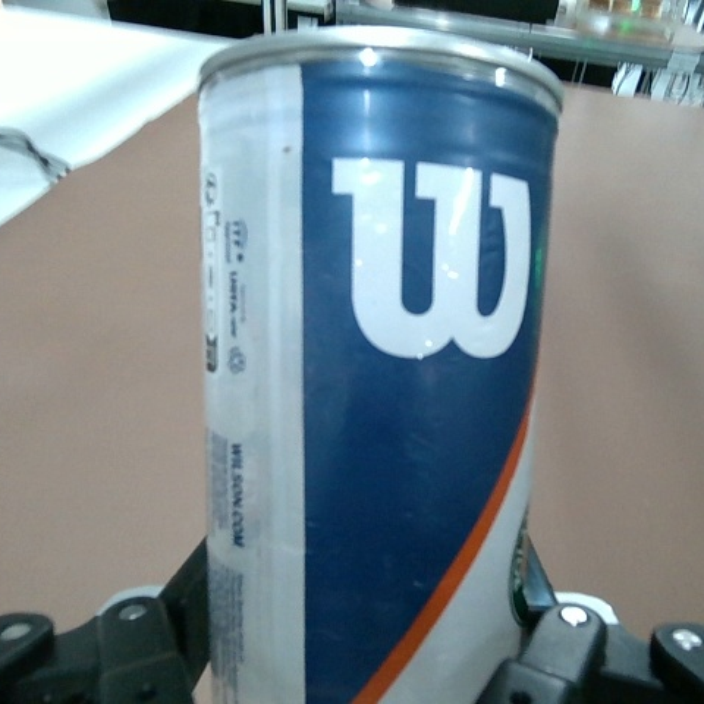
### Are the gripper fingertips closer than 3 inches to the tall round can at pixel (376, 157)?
no

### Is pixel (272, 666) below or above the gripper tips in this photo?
below

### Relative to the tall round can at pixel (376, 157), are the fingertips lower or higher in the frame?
lower

